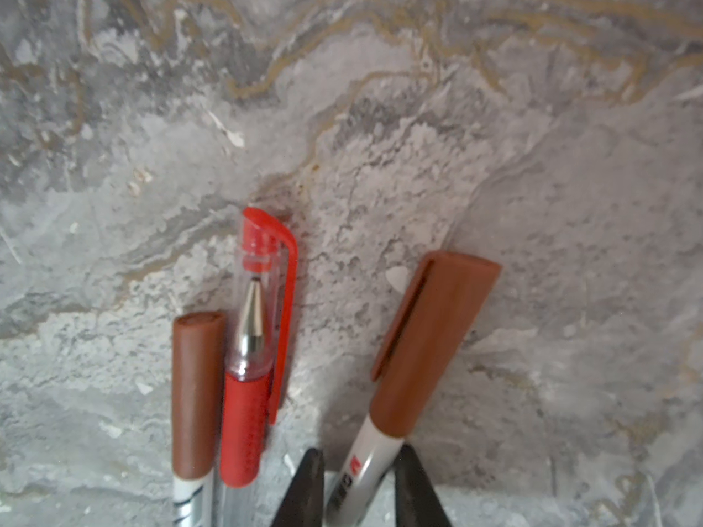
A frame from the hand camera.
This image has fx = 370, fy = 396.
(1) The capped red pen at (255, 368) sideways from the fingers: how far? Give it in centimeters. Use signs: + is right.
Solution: -2.6
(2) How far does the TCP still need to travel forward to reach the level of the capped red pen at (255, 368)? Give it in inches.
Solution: 0.2
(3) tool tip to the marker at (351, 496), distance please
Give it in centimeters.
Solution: 2.2
